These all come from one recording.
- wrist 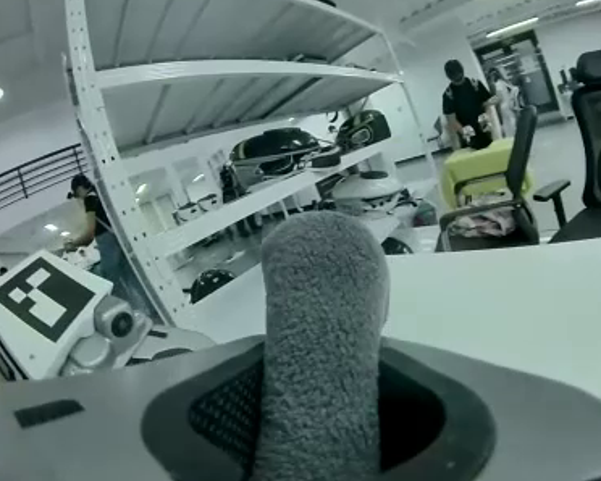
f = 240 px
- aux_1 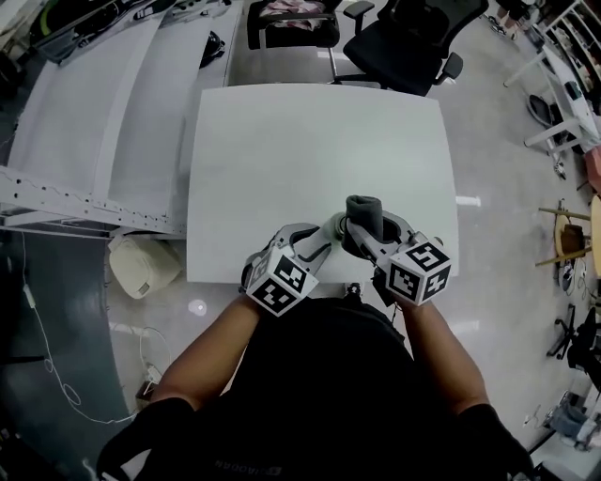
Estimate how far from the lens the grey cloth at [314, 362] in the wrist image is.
About 7 cm
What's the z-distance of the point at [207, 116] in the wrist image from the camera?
About 102 cm
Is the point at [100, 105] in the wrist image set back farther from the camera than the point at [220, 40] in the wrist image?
No
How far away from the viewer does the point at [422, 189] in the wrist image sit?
About 146 cm
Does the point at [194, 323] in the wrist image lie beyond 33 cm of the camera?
Yes
